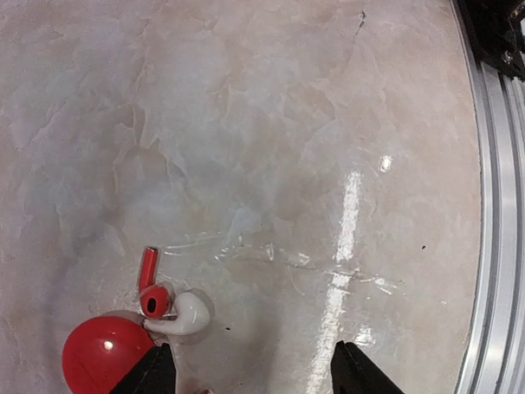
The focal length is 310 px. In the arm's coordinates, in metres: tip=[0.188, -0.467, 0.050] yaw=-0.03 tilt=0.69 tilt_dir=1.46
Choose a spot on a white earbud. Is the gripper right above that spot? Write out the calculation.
White earbud: pixel (192, 313)
Where the gripper would land: (246, 337)
Gap right in the image ≈ -0.023 m
Gap up in the image ≈ 0.013 m
Image right, in the arm's axes = (cos(yaw), sin(yaw)) = (cos(-0.03), sin(-0.03)) = (1.000, -0.030)
Image up, in the arm's axes = (-sin(yaw), cos(yaw)) = (0.030, 1.000)
Move = gap right × image right + gap up × image up = -0.023 × (1.000, -0.030) + 0.013 × (0.030, 1.000) = (-0.023, 0.014) m
New position = tip + move = (0.188, -0.467) + (-0.023, 0.014) = (0.165, -0.453) m
Length of the move = √((-0.023)² + 0.014²) = 0.027 m
Lined up (within 0.02 m)? 0.027 ≥ 0.02, so no
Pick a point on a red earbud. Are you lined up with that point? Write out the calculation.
Red earbud: pixel (154, 296)
Where the gripper would land: (246, 337)
Gap right in the image ≈ -0.040 m
Gap up in the image ≈ 0.021 m
Image right, in the arm's axes = (cos(yaw), sin(yaw)) = (cos(-0.03), sin(-0.03)) = (1.000, -0.030)
Image up, in the arm's axes = (-sin(yaw), cos(yaw)) = (0.030, 1.000)
Move = gap right × image right + gap up × image up = -0.040 × (1.000, -0.030) + 0.021 × (0.030, 1.000) = (-0.039, 0.022) m
New position = tip + move = (0.188, -0.467) + (-0.039, 0.022) = (0.149, -0.445) m
Length of the move = √((-0.039)² + 0.022²) = 0.045 m
Lined up (within 0.02 m)? 0.045 ≥ 0.02, so no
